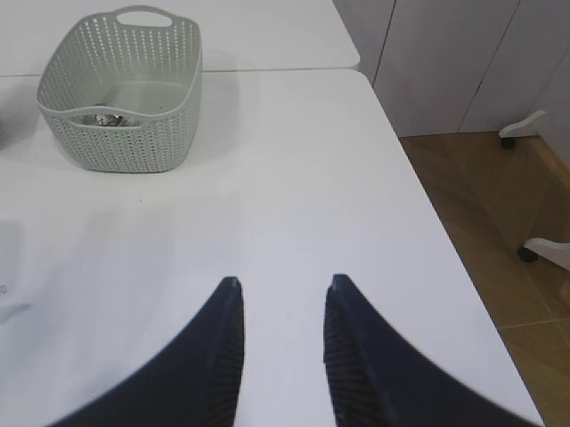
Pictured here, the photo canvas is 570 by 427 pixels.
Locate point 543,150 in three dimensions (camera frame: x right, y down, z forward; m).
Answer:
(0.987, -0.174, 1.693)

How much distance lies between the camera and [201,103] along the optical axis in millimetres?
592

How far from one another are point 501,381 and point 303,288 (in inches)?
7.16

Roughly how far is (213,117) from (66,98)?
0.559ft

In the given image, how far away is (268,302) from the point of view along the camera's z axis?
1.306ft

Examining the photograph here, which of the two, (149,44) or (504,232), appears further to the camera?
(504,232)

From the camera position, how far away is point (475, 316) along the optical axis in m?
0.405

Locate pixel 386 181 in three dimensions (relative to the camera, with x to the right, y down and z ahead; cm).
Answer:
(11.8, -1.7, 51.4)

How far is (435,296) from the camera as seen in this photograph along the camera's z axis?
16.36 inches

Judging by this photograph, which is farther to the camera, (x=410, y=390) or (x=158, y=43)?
(x=158, y=43)

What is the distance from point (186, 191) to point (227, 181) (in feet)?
0.155

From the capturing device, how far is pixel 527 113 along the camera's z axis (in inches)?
66.83

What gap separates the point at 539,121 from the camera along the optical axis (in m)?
1.653

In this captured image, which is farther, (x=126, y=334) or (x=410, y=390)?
(x=126, y=334)

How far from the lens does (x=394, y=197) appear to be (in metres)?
0.499

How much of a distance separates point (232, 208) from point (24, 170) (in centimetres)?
23.5

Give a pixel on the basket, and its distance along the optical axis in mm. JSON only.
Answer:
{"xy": [125, 88], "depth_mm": 593}

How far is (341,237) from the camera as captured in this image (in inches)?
17.89
